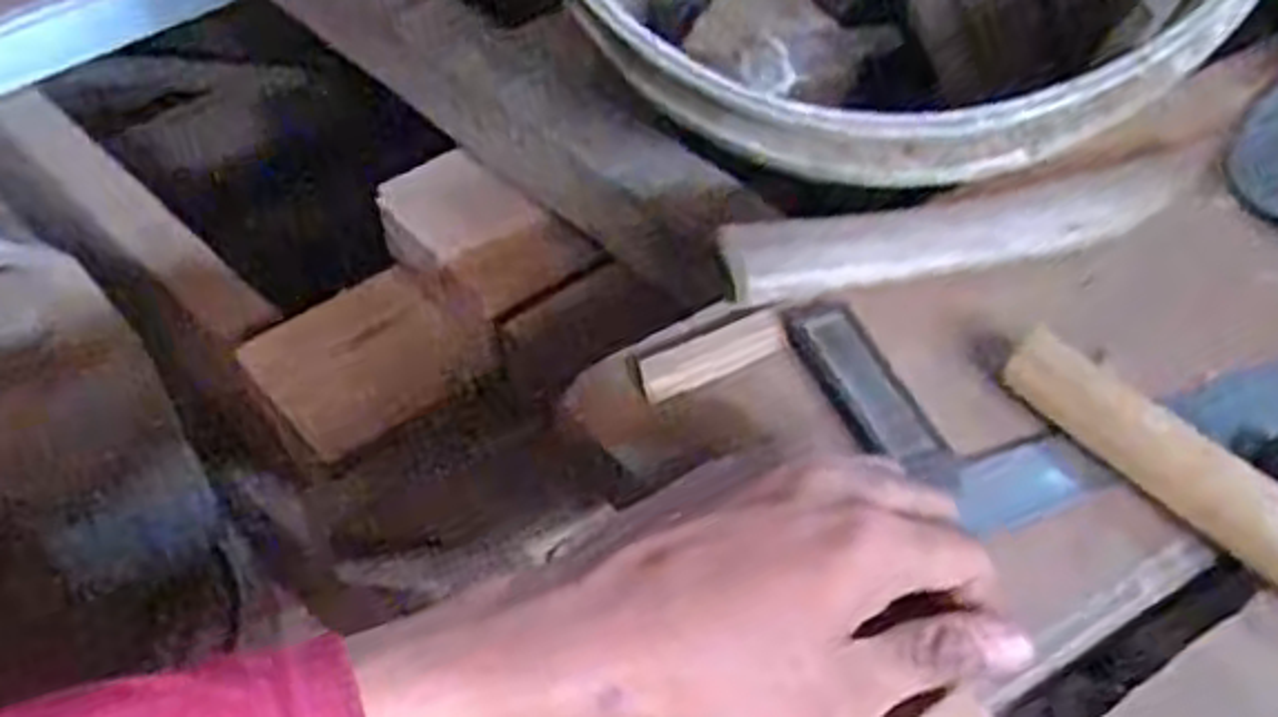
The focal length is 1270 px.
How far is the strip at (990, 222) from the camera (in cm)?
52.0
